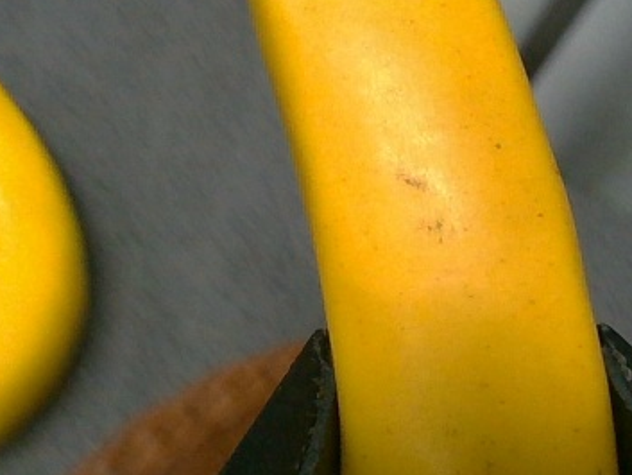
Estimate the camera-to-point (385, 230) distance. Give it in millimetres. 80
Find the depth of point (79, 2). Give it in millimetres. 417
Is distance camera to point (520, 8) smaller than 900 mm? yes
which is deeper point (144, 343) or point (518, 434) point (144, 343)
